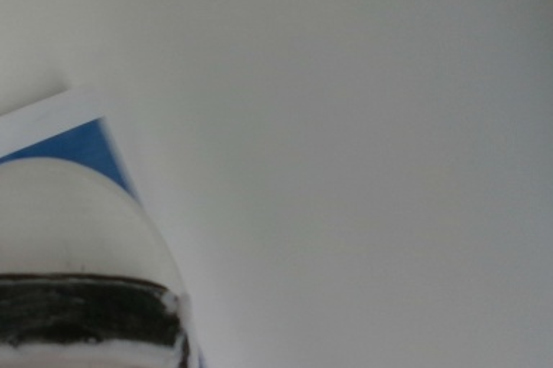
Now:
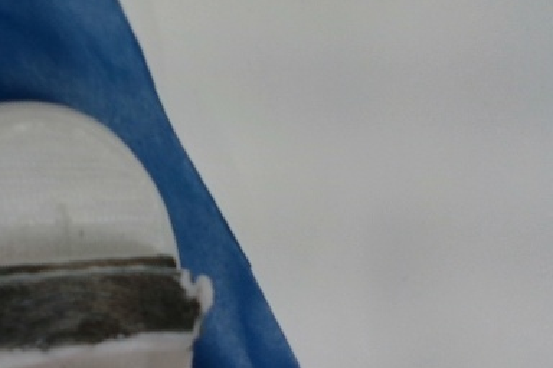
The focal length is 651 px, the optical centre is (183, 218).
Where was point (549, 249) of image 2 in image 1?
[467, 256]
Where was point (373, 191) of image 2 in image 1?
[339, 213]
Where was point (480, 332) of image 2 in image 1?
[419, 315]
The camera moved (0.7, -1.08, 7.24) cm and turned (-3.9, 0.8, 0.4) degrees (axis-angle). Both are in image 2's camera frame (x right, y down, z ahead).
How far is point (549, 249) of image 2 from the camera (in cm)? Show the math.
In image 1: (467, 256)
Lens distortion: small
Without the rotation = (467, 256) rotated by (3.9, -0.8, -0.4) degrees = (456, 210)
Disparity in x = 456 - 549 = -93 px
Pixels from centre = 456 - 183 = 273 px
Depth = (focal length * move right - pixels from centre * move ahead) / disparity = (651 * 0.7 - 273 * 7.24) / (-93) = (455.7 - 1976.52) / (-93) = -1520.82 / (-93) = 16.4 cm
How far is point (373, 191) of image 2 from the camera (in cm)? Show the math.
In image 1: (339, 213)
Lens distortion: small
Without the rotation = (339, 213) rotated by (3.9, -0.8, -0.4) degrees = (330, 168)
Disparity in x = 330 - 373 = -43 px
Pixels from centre = 330 - 183 = 147 px
Depth = (focal length * move right - pixels from centre * move ahead) / disparity = (651 * 0.7 - 147 * 7.24) / (-43) = (455.7 - 1064.28) / (-43) = -608.58 / (-43) = 14.2 cm
